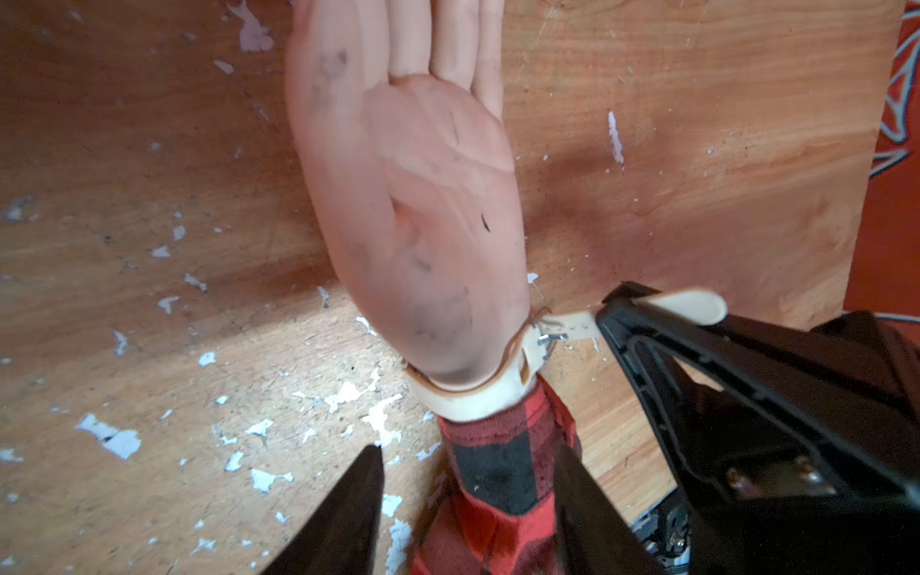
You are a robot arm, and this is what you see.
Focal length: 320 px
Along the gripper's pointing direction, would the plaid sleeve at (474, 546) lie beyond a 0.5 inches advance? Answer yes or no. yes
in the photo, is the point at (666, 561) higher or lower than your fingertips lower
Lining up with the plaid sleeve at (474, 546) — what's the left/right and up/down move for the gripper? right: 0.2 inches, then down: 3.8 inches
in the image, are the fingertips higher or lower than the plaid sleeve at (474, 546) higher
